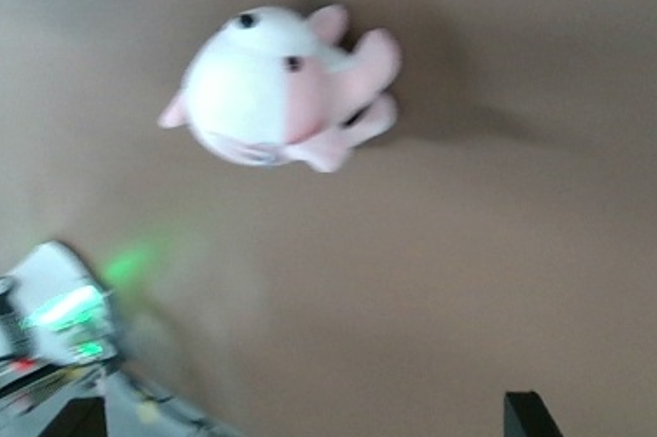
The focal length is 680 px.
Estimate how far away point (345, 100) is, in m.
0.522
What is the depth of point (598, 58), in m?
0.461
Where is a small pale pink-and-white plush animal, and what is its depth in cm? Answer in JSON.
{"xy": [284, 87], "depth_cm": 45.3}
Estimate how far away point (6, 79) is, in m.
0.961
